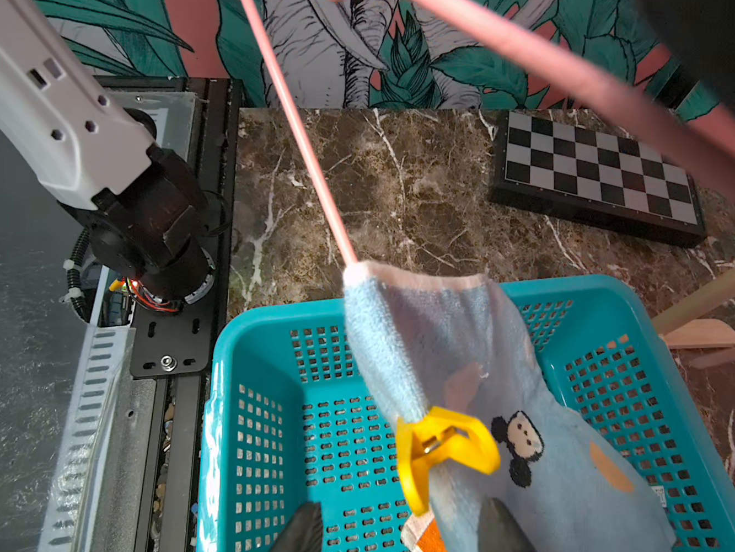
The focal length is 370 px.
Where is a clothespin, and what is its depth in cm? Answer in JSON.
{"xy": [444, 443], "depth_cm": 11.6}
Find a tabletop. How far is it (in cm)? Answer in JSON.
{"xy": [414, 196], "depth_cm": 48.1}
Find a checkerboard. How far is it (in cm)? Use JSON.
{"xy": [598, 167], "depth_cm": 49.9}
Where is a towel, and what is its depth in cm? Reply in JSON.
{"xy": [558, 500], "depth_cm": 26.4}
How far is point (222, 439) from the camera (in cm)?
23.8
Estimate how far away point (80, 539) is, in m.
0.293
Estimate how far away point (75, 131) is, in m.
0.218
